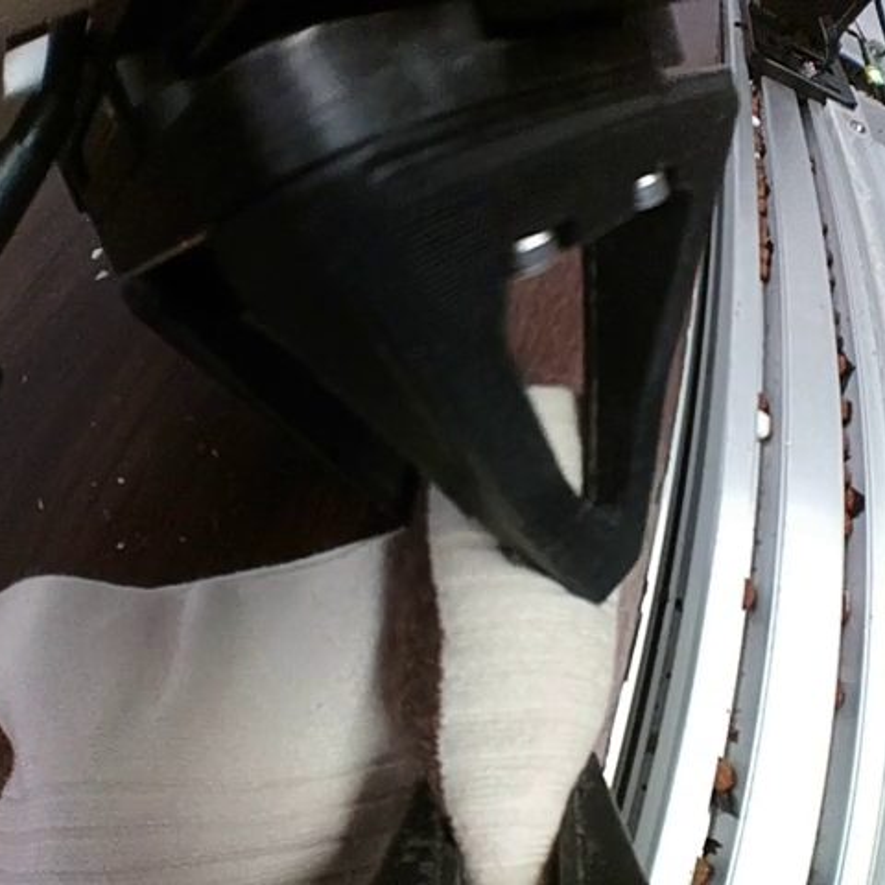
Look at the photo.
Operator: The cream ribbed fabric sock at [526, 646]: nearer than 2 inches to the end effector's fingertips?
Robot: Yep
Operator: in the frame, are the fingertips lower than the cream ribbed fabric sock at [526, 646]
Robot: Yep
